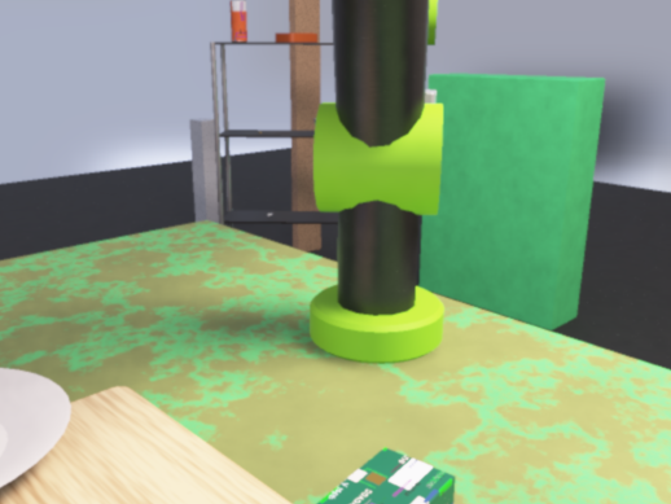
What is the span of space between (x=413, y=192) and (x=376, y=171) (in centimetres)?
3.5

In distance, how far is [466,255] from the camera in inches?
93.59

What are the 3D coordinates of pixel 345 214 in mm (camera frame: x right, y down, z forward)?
(8, -32, 565)

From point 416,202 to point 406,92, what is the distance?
90 millimetres

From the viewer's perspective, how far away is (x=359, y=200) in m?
0.548

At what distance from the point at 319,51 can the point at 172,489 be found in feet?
8.591

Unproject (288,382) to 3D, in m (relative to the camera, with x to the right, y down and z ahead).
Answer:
(-0.038, 0.105, 0.532)

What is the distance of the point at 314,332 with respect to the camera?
59.3 cm

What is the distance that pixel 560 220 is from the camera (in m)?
2.087

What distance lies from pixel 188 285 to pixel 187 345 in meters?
0.161

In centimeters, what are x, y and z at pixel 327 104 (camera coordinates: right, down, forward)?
(-0.7, -12.3, 55.4)

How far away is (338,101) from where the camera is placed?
525mm

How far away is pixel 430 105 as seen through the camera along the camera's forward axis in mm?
544

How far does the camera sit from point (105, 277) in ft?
2.539

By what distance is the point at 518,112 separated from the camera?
211.7 centimetres

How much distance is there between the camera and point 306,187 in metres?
2.938
